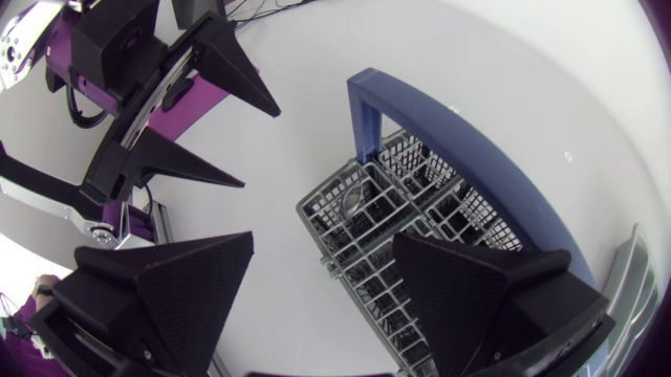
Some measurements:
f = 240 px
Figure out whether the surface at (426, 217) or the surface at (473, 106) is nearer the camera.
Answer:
the surface at (426, 217)
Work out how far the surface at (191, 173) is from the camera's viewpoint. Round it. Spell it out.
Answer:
thirteen centimetres
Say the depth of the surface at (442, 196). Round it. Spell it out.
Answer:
sixteen centimetres
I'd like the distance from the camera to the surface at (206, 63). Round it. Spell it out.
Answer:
fifteen centimetres
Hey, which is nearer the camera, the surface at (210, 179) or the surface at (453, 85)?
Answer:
the surface at (210, 179)
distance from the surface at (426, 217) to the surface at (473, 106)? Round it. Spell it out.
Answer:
twenty-eight centimetres
